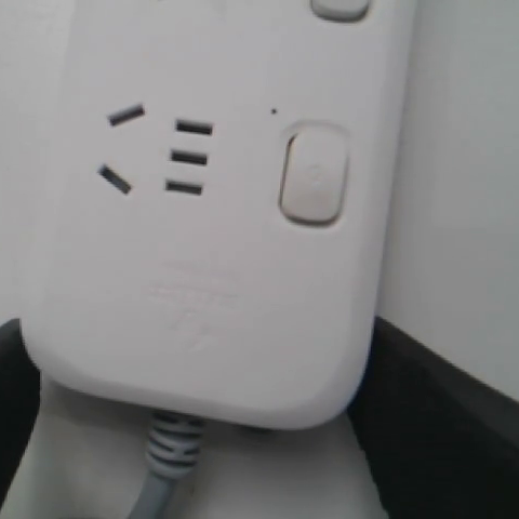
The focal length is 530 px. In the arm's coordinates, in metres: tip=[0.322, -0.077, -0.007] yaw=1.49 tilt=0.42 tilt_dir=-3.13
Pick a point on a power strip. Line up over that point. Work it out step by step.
Power strip: at (203, 271)
Where the gripper would land: (198, 377)
Gap right in the image ≈ 0.001 m
Gap up in the image ≈ 0.023 m
Image right, in the arm's axes = (cos(yaw), sin(yaw)) = (cos(1.49), sin(1.49)) = (0.081, 0.997)
Image up, in the arm's axes = (-sin(yaw), cos(yaw)) = (-0.997, 0.081)
Move = gap right × image right + gap up × image up = 0.001 × (0.081, 0.997) + 0.023 × (-0.997, 0.081) = (-0.023, 0.003) m
Goal = tip + move = (0.322, -0.077) + (-0.023, 0.003) = (0.299, -0.074) m
Length of the move = √((-0.023)² + 0.003²) = 0.023 m
Lined up before the move (within 0.02 m)? 0.023 ≥ 0.02, so no
